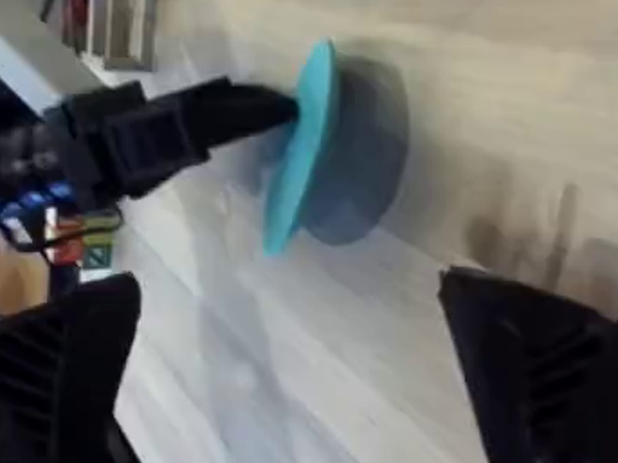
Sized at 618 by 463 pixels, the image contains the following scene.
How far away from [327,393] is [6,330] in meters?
0.25

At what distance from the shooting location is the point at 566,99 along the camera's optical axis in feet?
0.80

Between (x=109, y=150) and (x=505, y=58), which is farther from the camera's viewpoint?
(x=109, y=150)

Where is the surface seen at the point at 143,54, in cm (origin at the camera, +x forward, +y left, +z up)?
(55.9, 14.2, 15.1)

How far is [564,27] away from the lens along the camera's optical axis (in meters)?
0.24

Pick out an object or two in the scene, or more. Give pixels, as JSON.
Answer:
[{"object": "teal plate", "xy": [299, 145]}]

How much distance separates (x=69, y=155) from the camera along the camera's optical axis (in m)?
0.36

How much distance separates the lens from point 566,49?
0.798ft

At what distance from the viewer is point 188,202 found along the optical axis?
51.7 cm

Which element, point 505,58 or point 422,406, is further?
point 422,406

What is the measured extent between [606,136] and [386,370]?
0.516 feet

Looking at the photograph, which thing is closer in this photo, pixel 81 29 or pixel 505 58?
pixel 505 58

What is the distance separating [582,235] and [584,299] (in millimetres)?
24

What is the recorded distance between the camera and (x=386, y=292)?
0.33 metres

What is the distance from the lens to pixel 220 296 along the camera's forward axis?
1.580ft

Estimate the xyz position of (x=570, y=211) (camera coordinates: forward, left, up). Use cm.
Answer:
(24.4, -9.5, 0.7)

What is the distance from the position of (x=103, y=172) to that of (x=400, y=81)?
0.17 metres

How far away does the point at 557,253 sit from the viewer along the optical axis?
25.0 centimetres
